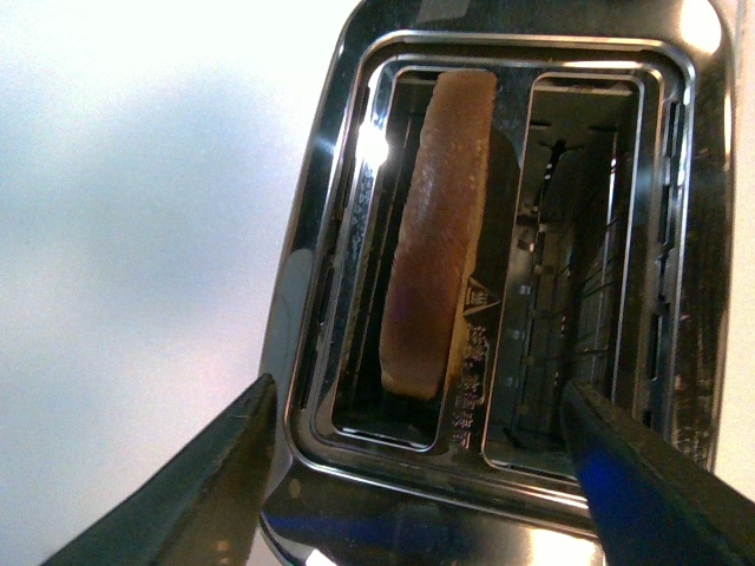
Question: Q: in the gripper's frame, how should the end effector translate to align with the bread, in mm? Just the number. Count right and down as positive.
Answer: +11, -17

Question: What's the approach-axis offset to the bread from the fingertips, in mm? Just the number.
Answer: 56

